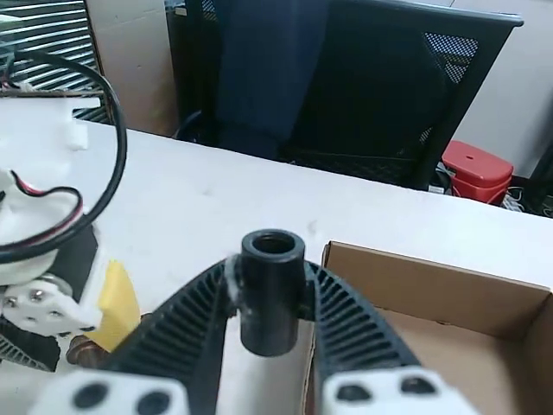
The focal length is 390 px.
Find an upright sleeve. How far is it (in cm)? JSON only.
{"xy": [272, 294], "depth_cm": 11.3}
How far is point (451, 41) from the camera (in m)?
0.539
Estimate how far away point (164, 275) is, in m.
0.294
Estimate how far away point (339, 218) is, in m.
0.394
